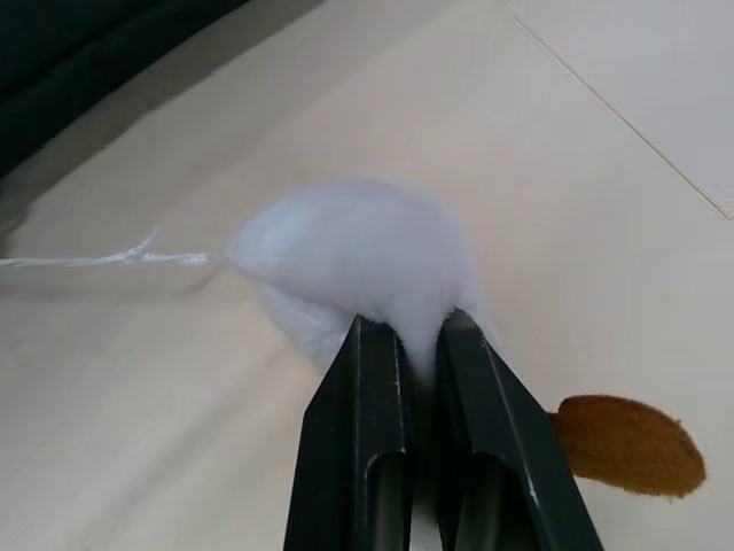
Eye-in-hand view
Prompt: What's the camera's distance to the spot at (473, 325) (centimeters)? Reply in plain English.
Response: The spot at (473, 325) appears at a camera distance of 7.4 cm.

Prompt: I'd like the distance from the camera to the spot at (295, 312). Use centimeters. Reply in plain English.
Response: The depth of the spot at (295, 312) is 10.5 cm.

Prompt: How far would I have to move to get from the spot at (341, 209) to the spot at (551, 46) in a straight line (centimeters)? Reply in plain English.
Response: The spot at (551, 46) lies at a distance from the spot at (341, 209) of about 13.3 cm.

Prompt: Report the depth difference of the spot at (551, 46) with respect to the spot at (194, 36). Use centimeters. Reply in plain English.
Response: The spot at (551, 46) is farther from the camera than the spot at (194, 36) by 2.5 cm.

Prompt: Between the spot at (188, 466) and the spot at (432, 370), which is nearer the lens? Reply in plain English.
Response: Weighing the spot at (432, 370) against the spot at (188, 466) for camera distance, the nearer is the spot at (432, 370).

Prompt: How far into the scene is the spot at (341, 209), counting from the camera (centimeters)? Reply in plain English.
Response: The picture puts the spot at (341, 209) at a depth of 10.4 cm.

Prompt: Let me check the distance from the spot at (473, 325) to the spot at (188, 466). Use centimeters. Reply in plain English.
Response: The distance of the spot at (473, 325) from the spot at (188, 466) is about 7.9 cm.

